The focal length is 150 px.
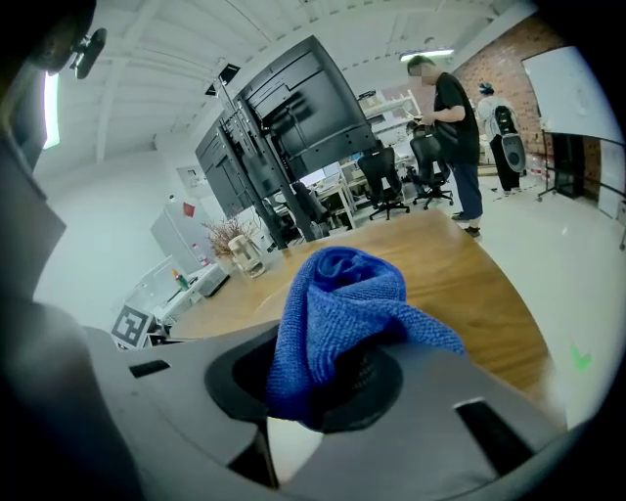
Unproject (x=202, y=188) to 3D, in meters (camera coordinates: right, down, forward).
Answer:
(-1.632, -0.903, 1.836)

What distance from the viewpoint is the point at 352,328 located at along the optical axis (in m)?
0.069

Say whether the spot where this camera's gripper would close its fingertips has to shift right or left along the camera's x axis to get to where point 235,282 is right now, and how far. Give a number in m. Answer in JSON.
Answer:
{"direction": "left", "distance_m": 0.322}

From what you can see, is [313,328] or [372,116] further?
[372,116]

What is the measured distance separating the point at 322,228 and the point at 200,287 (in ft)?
3.042

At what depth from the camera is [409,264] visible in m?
0.257

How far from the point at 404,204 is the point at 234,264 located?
8.830 feet

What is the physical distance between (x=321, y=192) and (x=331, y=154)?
5.157 feet

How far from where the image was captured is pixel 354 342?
0.220 ft

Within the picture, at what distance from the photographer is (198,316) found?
458mm

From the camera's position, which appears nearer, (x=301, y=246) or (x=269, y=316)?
(x=269, y=316)

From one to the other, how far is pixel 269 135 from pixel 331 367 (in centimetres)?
87.2

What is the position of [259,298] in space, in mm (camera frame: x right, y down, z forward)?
(-148, 144, 395)

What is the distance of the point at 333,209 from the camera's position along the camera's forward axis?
2389mm

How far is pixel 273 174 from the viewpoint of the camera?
0.646 metres

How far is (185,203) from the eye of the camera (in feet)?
4.298

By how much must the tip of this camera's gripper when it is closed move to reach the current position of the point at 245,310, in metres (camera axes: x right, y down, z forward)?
(-0.178, 0.121, 0.267)

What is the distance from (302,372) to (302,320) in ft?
0.091

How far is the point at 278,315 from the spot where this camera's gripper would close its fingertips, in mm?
220

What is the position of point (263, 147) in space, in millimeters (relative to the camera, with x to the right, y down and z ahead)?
(-221, -467, 586)

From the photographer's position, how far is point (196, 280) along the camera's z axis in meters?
0.897

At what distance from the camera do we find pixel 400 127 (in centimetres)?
211.4

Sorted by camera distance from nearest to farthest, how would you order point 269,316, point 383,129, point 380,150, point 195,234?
point 269,316, point 195,234, point 380,150, point 383,129

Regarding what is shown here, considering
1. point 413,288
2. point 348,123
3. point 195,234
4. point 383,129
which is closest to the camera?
point 413,288

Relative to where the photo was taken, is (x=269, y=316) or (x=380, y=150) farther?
(x=380, y=150)

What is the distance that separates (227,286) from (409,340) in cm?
68.5

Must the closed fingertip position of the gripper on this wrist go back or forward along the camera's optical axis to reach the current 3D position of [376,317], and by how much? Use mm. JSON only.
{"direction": "back", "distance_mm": 38}
